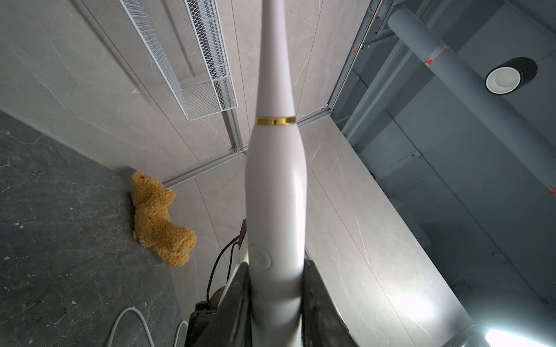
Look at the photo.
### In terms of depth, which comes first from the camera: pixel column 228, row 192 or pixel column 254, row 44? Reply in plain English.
The nearer one is pixel column 254, row 44.

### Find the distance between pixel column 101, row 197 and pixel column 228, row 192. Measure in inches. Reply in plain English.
It's about 17.2 inches.

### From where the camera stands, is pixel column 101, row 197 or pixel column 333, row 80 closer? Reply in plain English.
Pixel column 101, row 197 is closer.

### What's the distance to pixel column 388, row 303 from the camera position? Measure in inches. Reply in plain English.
Close to 28.9 inches.

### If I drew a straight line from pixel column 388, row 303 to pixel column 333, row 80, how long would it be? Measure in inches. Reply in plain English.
Around 34.2 inches, point to point.

